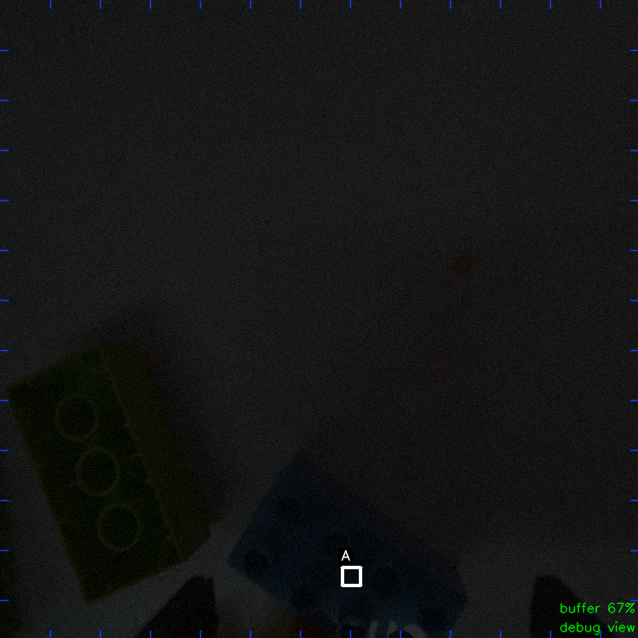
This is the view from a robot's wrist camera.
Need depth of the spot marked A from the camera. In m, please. Roughly 0.125 meters.
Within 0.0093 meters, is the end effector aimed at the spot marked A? Nope.
